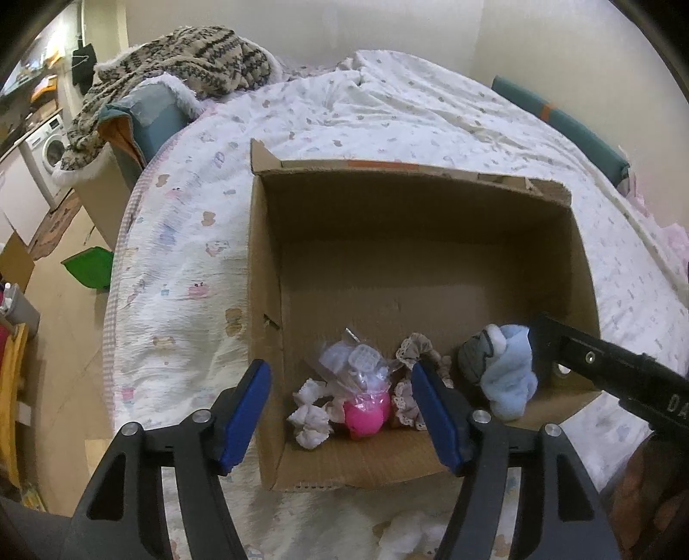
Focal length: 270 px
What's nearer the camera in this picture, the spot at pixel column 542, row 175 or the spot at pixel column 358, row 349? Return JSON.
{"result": "spot at pixel column 358, row 349"}
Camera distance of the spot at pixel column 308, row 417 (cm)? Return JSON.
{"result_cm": 17.9}
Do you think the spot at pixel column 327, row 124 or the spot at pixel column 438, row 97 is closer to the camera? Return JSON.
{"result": "spot at pixel column 327, row 124"}
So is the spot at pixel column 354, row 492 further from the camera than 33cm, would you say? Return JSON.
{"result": false}
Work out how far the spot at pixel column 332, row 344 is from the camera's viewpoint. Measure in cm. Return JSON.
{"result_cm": 22.7}
